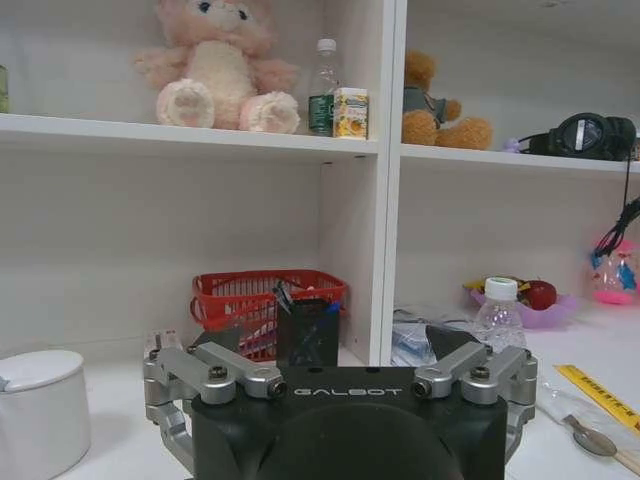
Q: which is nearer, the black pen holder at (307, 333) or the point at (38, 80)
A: The black pen holder at (307, 333)
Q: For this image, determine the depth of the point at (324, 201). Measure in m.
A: 0.778 meters
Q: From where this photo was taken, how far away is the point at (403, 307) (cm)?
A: 88.5 centimeters
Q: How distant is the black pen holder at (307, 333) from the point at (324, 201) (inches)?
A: 12.6 inches
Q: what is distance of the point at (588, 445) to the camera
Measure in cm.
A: 41.6 centimeters
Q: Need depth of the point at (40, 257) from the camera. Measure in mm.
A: 647 millimeters
